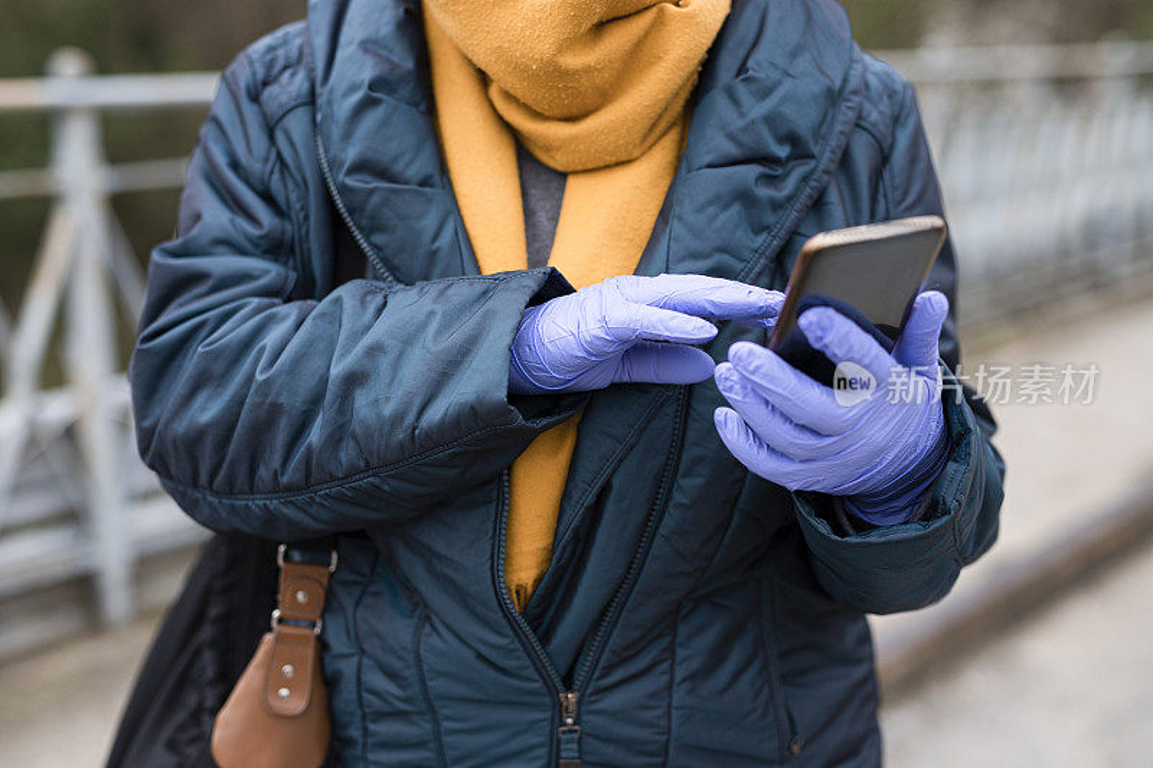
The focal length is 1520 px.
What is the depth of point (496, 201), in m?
1.00
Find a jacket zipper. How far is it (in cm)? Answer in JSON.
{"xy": [608, 617], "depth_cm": 99.2}
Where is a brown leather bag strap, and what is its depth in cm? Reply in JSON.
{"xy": [296, 634], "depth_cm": 103.2}
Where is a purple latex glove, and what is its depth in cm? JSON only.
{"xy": [630, 333], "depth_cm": 89.7}
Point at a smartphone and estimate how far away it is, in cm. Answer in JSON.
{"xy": [865, 271], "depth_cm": 85.6}
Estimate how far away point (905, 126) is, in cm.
102.8
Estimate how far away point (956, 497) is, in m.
0.92
